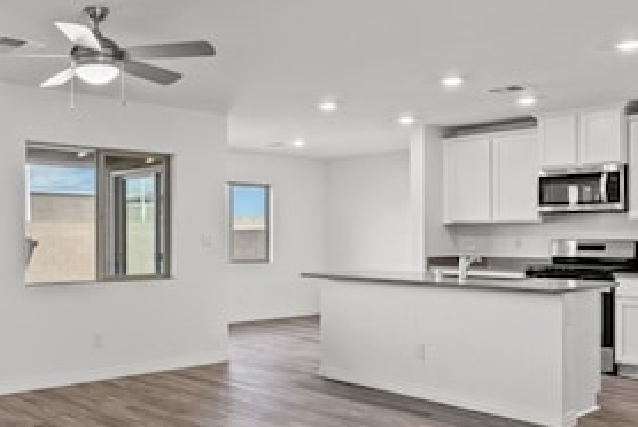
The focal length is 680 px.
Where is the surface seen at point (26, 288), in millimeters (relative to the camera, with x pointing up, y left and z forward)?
(-631, 2469, 5323)

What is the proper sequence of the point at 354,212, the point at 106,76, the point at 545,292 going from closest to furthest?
the point at 106,76 < the point at 545,292 < the point at 354,212

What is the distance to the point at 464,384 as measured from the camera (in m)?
5.38

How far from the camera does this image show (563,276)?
288 inches

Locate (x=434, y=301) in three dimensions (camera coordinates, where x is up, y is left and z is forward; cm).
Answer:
(-70, -85, 556)

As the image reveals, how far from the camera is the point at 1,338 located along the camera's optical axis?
16.8 ft

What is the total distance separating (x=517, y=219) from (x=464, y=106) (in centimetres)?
158

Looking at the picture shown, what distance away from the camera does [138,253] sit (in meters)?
6.39

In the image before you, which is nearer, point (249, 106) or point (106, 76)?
point (106, 76)

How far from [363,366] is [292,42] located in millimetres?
2885

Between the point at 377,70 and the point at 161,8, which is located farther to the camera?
the point at 377,70

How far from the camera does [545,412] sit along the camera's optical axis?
5.00 m

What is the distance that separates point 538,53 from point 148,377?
4.12m

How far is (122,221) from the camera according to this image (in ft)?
20.6

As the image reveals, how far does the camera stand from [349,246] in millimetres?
10967

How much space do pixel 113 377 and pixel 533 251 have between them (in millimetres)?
4931

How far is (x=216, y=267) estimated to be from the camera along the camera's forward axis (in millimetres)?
6945

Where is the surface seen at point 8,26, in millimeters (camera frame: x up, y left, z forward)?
(1143, 1889, 3840)

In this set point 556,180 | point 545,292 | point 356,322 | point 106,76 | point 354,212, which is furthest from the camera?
point 354,212

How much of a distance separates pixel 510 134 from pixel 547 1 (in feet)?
13.5

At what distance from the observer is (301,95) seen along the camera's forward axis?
6.26 m

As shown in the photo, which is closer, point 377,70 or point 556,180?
point 377,70

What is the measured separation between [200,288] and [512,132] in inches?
153
